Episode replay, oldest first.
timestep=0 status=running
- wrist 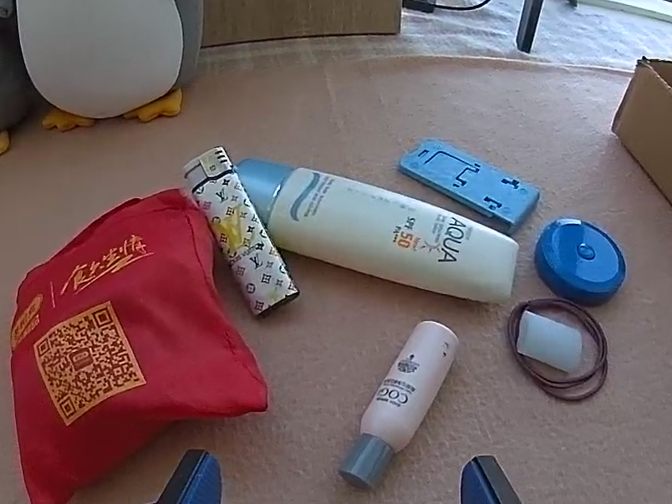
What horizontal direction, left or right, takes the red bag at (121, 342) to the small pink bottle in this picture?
Right
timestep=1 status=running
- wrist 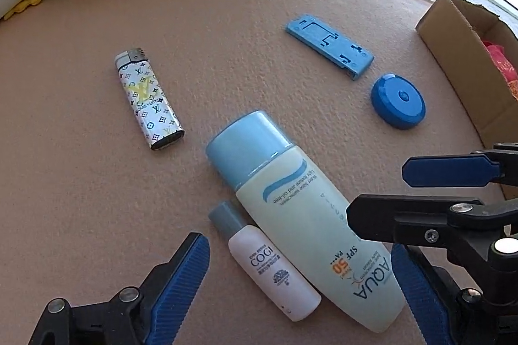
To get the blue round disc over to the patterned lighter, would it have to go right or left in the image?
Left
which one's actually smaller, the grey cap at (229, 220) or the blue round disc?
The grey cap
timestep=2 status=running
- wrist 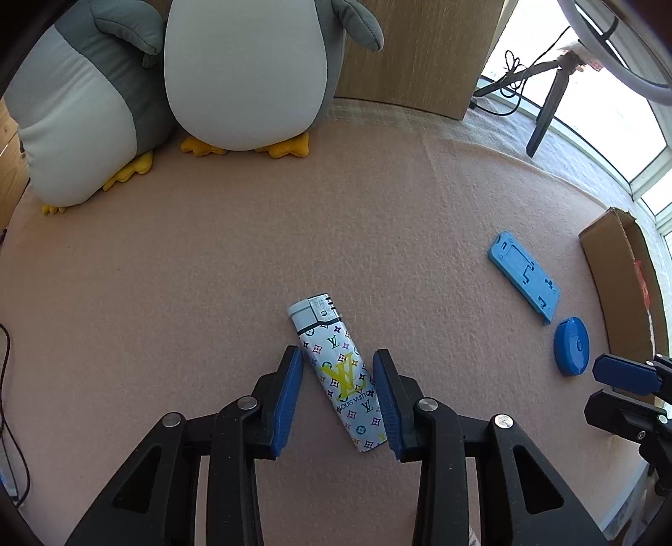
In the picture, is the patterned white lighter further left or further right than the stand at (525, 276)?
Left
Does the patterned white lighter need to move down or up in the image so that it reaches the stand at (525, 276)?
Up
